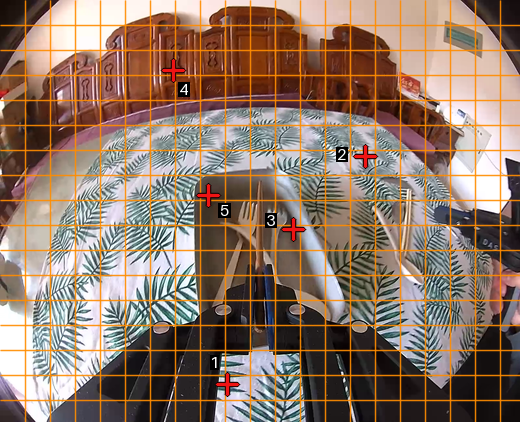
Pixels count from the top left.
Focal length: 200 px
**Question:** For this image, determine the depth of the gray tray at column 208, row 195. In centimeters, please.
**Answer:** 26.1 centimeters.

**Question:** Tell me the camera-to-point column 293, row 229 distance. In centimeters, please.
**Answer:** 26.1 centimeters.

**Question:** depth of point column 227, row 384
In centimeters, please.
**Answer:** 14.4 centimeters.

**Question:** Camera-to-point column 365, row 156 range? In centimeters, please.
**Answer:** 42.5 centimeters.

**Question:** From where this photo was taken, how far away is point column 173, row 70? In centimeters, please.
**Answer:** 87.2 centimeters.

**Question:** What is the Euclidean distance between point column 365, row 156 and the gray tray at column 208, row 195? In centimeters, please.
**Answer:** 39.0 centimeters.

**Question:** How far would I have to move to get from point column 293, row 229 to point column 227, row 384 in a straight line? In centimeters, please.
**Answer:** 20.2 centimeters.

